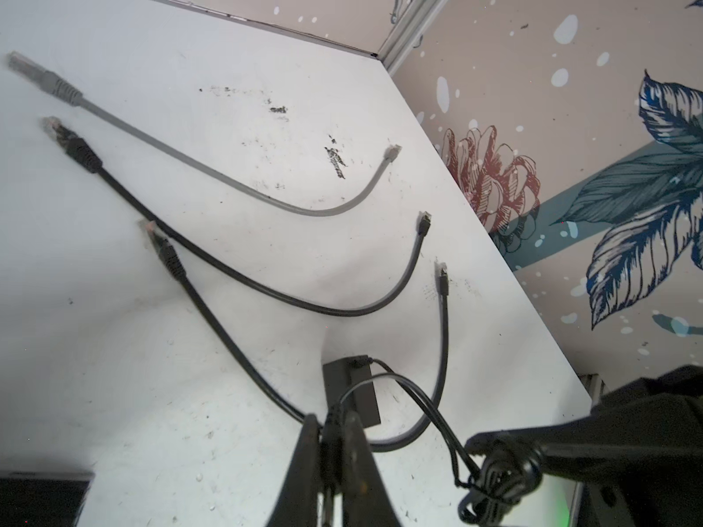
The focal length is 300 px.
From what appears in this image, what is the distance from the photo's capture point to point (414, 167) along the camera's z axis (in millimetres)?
507

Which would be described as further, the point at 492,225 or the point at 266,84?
the point at 492,225

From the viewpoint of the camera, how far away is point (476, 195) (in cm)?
63.7

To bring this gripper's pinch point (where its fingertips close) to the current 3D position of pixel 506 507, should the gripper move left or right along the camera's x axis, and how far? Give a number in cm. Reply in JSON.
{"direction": "right", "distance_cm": 6.9}

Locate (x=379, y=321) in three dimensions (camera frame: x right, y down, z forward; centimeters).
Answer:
(2.9, 5.7, 31.9)

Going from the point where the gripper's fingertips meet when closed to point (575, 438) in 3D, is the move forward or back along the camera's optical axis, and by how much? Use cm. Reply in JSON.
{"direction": "forward", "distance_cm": 2.9}

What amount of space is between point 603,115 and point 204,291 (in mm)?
608

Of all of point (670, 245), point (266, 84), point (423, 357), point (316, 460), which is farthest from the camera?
point (670, 245)

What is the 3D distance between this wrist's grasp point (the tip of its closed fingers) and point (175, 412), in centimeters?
14.2

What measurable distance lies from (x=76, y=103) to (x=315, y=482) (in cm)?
30.5

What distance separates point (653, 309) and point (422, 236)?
401mm

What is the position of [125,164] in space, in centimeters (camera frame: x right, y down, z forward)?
(-18.2, -7.4, 22.3)

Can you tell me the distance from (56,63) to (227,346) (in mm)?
259

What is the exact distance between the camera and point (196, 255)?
0.23 m

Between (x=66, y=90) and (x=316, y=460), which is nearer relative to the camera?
(x=316, y=460)

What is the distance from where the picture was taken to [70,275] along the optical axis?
0.575ft

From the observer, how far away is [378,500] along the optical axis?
0.211 ft

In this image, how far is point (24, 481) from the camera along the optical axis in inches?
4.70

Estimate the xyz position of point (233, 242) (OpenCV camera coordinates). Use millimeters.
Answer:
(-104, -18, 253)

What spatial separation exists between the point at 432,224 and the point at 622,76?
1.096 feet

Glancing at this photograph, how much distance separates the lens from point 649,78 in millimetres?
440

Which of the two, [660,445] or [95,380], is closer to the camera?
[660,445]

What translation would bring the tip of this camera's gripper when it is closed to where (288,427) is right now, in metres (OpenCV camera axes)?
(-0.040, 0.065, 0.126)

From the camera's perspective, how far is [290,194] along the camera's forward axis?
0.32 metres

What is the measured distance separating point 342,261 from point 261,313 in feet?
0.36

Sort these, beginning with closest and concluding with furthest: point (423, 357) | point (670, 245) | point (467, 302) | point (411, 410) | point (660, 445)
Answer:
point (660, 445) → point (411, 410) → point (423, 357) → point (467, 302) → point (670, 245)

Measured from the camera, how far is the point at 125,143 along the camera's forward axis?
229 millimetres
